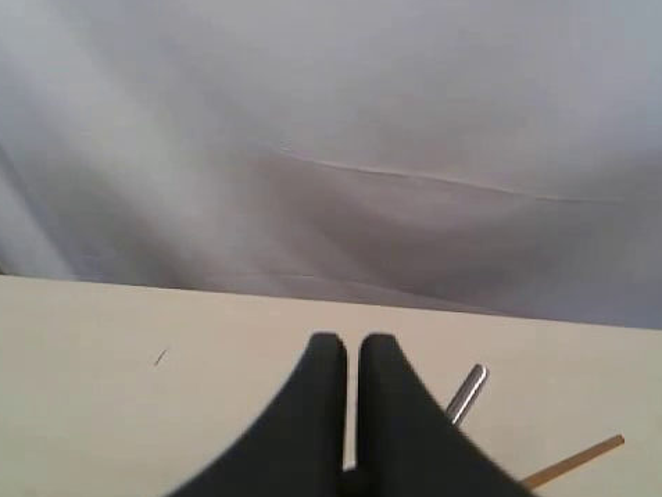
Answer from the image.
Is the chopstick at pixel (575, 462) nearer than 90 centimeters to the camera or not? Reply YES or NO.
YES

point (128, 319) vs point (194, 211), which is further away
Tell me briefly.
For point (128, 319) versus point (194, 211), the deeper object is point (194, 211).

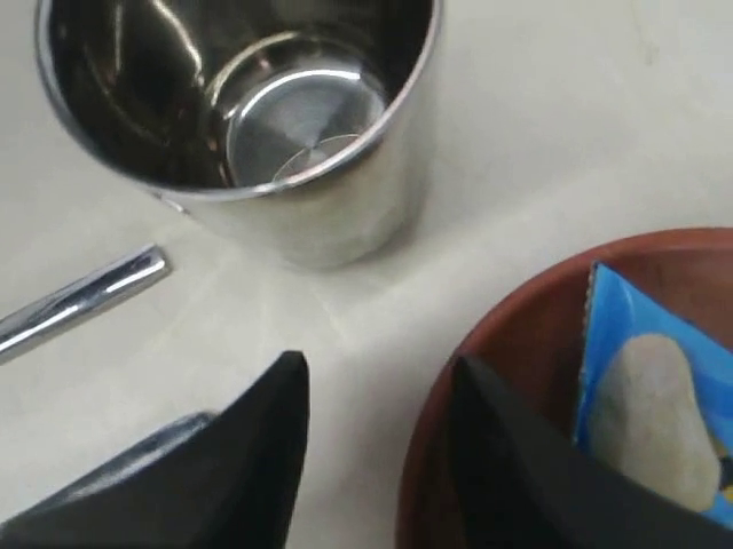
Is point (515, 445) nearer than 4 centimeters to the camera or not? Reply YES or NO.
NO

